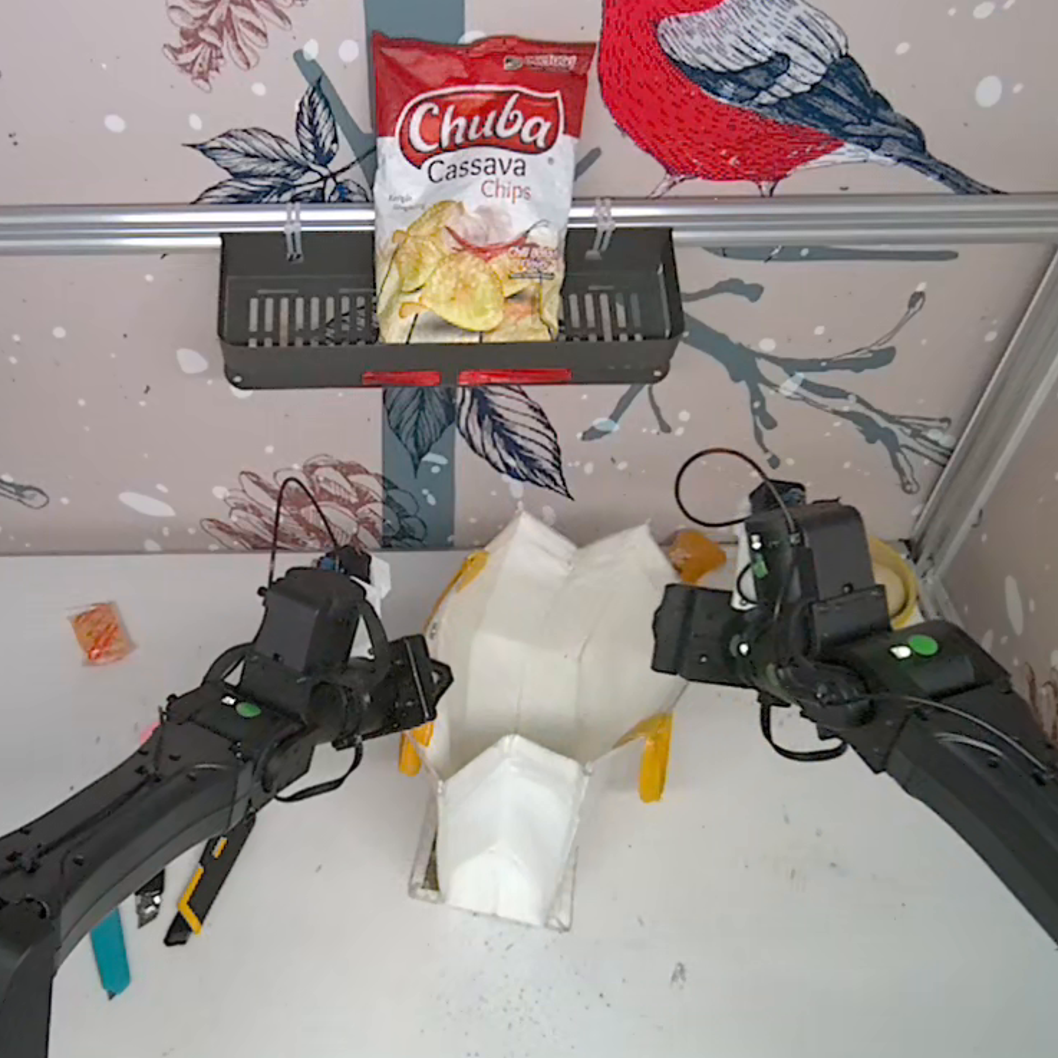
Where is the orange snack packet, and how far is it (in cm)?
(102, 635), 113.4 cm
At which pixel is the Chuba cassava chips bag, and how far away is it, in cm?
(473, 137), 86.6 cm
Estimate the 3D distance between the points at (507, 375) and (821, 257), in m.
0.366
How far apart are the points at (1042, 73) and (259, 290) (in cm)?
69.5
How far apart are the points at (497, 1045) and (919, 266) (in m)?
0.844
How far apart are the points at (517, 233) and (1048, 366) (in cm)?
58.8
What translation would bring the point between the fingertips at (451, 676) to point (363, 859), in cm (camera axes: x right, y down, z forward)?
-7.4, 17.4, 10.9
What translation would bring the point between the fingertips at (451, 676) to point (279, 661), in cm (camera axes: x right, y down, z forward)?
-12.5, -1.7, -18.7
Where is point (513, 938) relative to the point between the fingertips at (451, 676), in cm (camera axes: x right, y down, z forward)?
5.9, 23.3, 5.6
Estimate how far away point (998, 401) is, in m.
1.093
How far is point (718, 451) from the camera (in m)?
0.622
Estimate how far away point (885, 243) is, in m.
1.016
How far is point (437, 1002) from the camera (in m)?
0.893
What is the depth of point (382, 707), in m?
0.762
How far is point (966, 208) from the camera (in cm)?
96.5
